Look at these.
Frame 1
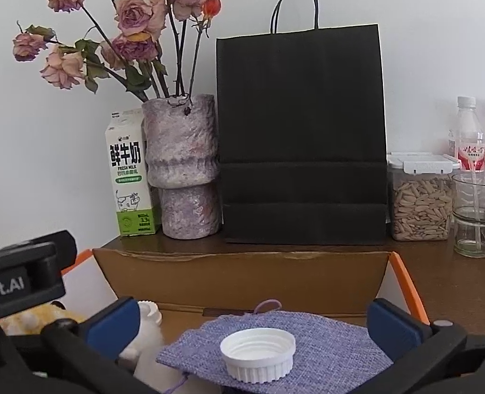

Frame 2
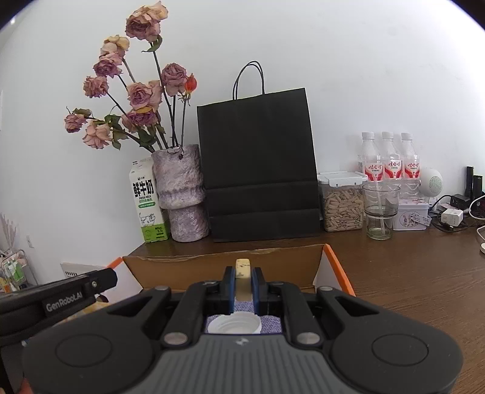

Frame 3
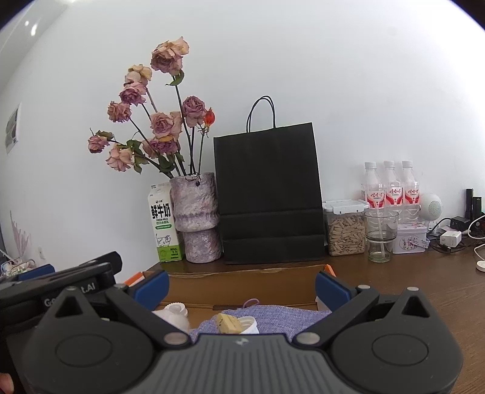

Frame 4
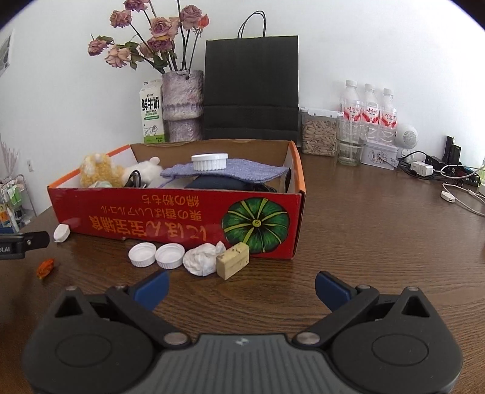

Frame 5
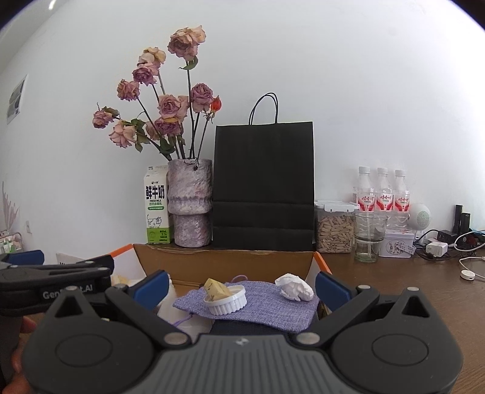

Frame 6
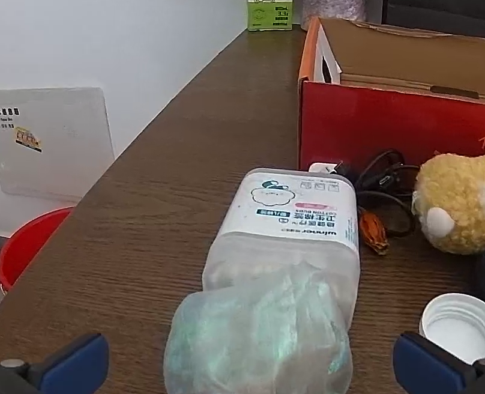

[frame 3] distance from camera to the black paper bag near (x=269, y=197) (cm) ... 53.9
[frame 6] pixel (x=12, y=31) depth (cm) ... 92.4
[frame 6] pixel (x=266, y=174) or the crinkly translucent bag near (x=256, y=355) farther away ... pixel (x=266, y=174)
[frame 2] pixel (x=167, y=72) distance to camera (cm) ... 38.0
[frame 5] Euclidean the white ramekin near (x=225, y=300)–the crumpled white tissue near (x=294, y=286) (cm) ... 7.2
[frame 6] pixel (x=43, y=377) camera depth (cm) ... 9.4
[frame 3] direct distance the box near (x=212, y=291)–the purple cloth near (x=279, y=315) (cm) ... 16.4
